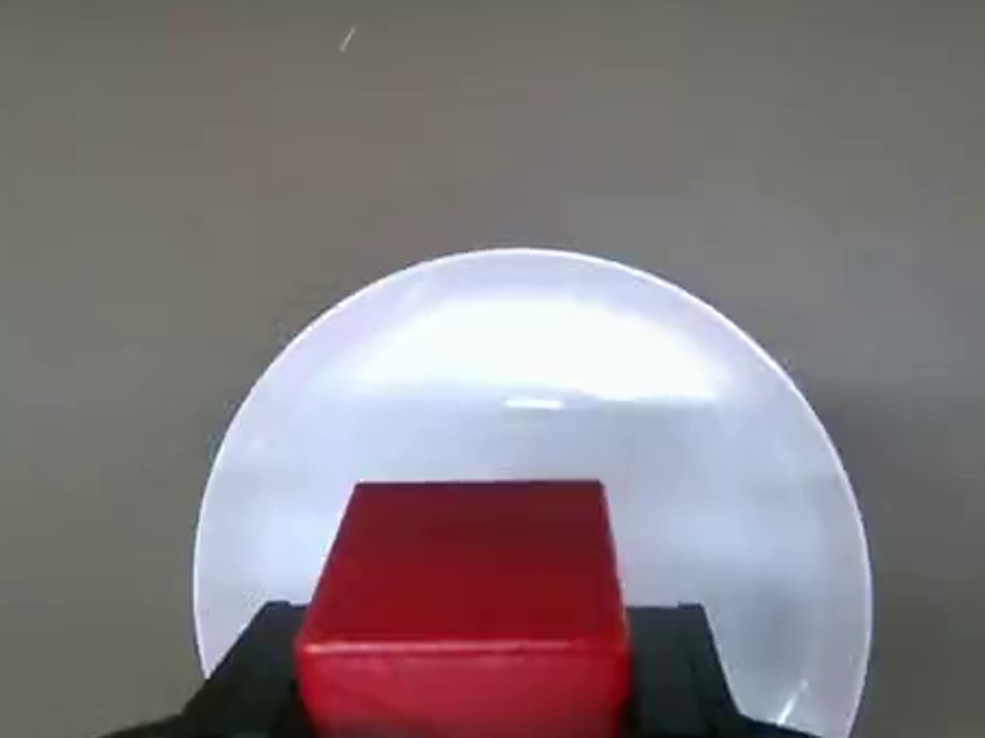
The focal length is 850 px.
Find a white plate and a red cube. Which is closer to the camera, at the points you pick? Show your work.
White plate: pixel (530, 355), depth ≈ 23.7 cm
Red cube: pixel (465, 671), depth ≈ 11.5 cm
Compare the depths: 11.5 < 23.7
Closer: red cube
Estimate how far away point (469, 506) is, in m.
0.149
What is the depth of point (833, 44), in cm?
23.3
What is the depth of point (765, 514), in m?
0.225
